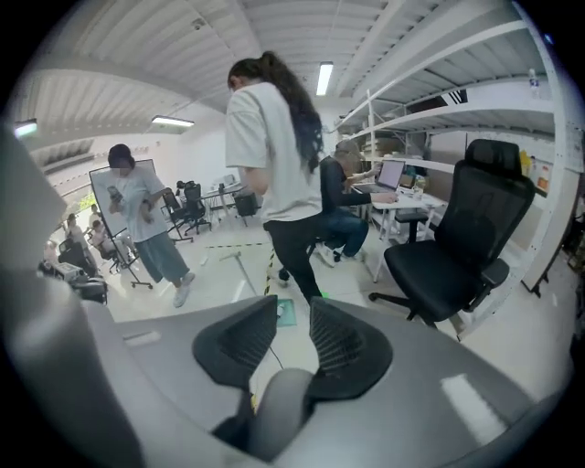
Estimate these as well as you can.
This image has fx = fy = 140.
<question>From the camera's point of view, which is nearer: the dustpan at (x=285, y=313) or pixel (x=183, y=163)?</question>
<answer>It's the dustpan at (x=285, y=313).</answer>
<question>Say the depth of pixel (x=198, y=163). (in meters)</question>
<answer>About 3.32 m from the camera.</answer>
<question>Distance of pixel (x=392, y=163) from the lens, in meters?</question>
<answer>That's 1.01 m.</answer>
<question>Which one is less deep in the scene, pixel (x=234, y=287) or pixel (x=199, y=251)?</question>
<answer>Pixel (x=234, y=287) is the nearer one.</answer>
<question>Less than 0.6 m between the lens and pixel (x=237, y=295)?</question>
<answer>no</answer>
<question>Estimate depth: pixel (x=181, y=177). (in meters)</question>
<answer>Looks like 3.44 m.</answer>
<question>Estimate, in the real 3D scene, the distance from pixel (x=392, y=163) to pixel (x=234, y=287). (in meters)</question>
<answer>Close to 1.98 m.</answer>
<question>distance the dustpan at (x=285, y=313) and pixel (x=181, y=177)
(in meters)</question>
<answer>They're about 4.85 m apart.</answer>
